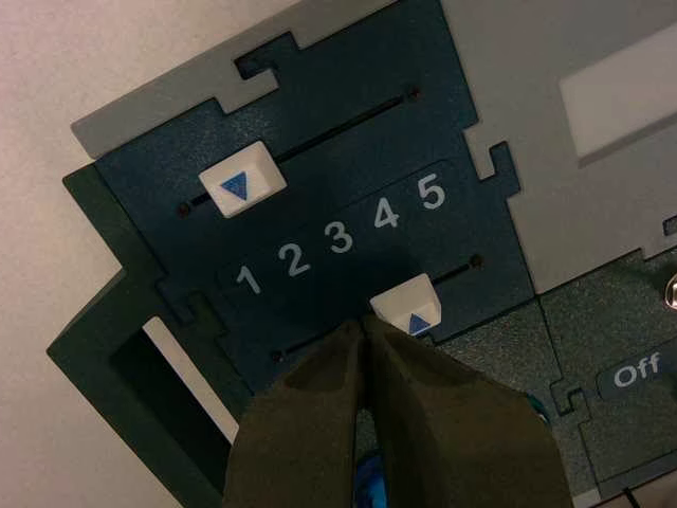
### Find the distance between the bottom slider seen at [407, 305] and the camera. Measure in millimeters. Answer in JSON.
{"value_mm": 140}

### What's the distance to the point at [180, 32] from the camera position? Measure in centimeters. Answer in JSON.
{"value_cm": 18.9}

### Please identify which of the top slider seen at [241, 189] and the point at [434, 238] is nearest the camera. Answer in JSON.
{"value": "top slider seen at [241, 189]"}

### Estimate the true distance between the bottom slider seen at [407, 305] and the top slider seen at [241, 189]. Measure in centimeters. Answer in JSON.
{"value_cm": 6.1}

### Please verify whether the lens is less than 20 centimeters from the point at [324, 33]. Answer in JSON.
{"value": true}

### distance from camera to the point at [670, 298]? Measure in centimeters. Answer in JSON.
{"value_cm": 15.7}

